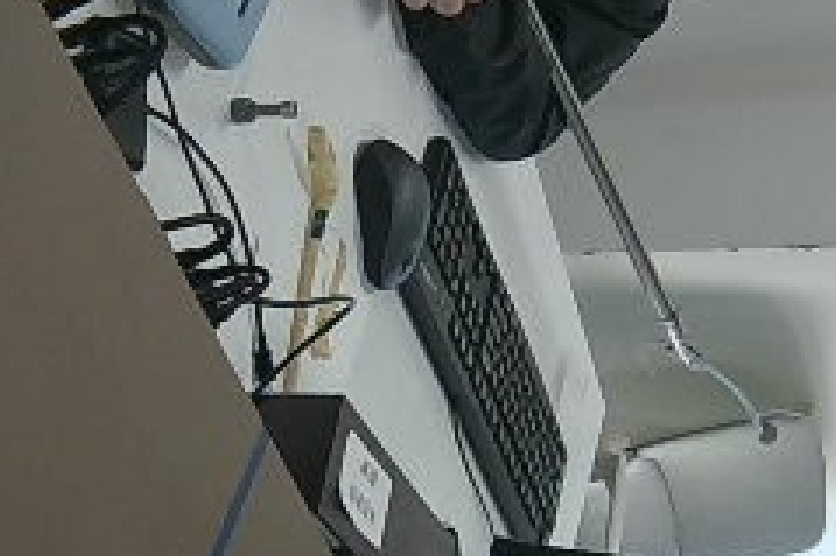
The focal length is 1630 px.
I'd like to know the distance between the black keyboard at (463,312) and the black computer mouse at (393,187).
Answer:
189 mm
